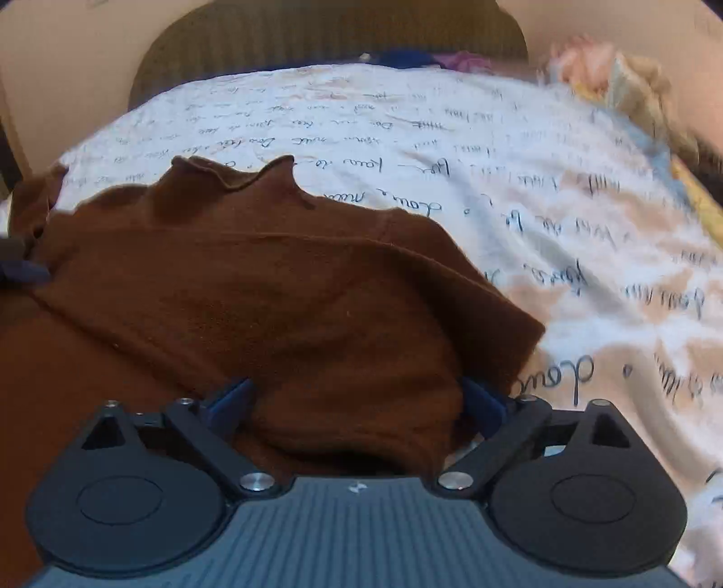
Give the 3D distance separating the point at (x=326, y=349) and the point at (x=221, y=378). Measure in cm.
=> 4.4
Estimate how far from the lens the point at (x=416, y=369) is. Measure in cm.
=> 12.0
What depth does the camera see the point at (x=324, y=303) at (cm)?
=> 15.3
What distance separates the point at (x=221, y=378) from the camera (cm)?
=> 12.5
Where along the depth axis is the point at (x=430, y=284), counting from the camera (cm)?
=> 15.0
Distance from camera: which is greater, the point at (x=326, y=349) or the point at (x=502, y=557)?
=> point at (x=326, y=349)
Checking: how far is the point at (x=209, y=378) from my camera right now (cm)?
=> 12.4
